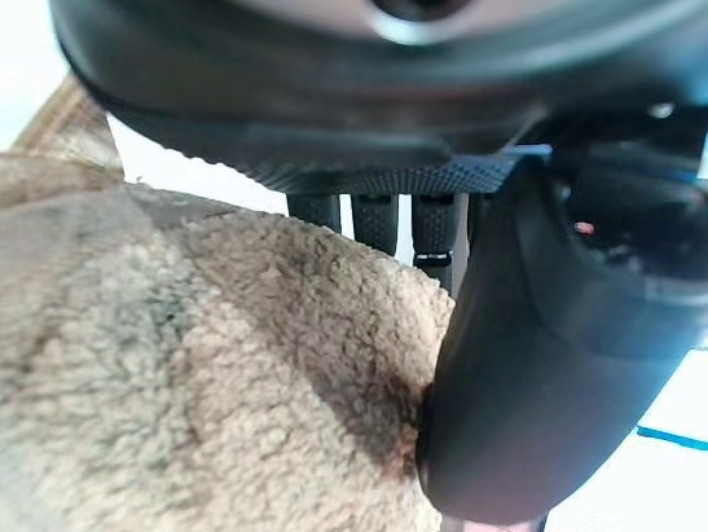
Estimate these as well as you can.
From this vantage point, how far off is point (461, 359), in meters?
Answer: Approx. 0.071 meters
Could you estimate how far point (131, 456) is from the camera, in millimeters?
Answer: Approx. 74 millimeters
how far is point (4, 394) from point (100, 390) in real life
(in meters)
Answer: Approx. 0.014 meters
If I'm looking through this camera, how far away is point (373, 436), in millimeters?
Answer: Approx. 80 millimeters
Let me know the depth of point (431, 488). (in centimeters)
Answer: Approx. 7.7 centimeters
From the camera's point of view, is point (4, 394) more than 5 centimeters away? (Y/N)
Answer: Y
